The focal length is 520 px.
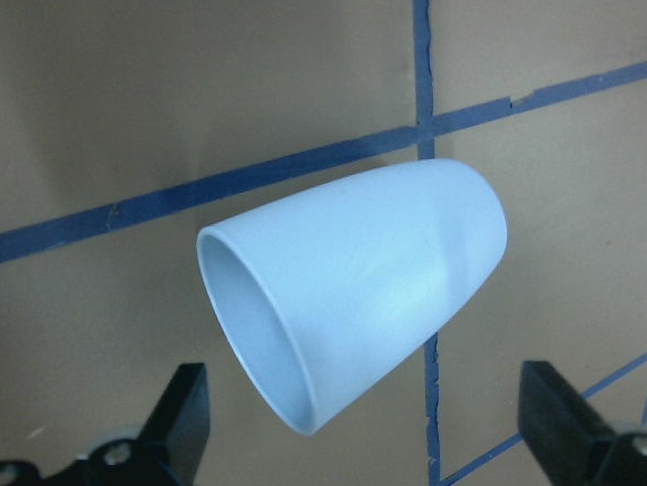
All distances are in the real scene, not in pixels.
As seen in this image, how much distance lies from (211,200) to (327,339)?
0.08m

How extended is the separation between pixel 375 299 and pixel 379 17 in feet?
0.39

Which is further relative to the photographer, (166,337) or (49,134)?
(166,337)

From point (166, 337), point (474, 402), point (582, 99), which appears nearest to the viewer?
point (166, 337)

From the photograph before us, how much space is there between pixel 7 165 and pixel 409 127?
0.16m

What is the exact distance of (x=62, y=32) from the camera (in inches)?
6.37

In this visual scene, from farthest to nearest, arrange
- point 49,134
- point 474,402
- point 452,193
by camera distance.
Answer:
1. point 474,402
2. point 452,193
3. point 49,134

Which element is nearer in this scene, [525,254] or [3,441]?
[3,441]

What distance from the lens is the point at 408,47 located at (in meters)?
0.22

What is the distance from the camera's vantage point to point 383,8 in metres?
0.21

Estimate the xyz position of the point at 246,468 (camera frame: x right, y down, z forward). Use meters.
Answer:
(-0.038, 0.111, 0.256)

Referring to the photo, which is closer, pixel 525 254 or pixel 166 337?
pixel 166 337

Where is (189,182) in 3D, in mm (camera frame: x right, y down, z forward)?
(-50, -23, 196)

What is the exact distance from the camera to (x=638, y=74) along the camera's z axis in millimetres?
304

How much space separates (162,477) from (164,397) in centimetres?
3.3

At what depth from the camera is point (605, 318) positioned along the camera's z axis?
0.38m

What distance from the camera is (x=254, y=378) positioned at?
0.19m

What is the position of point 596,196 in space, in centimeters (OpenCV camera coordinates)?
(17.0, -2.9, 32.3)

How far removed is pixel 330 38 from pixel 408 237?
0.09 metres

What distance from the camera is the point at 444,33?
230mm

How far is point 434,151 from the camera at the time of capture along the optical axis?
0.815 feet

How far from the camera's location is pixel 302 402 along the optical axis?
0.602ft

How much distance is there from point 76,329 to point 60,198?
0.05m
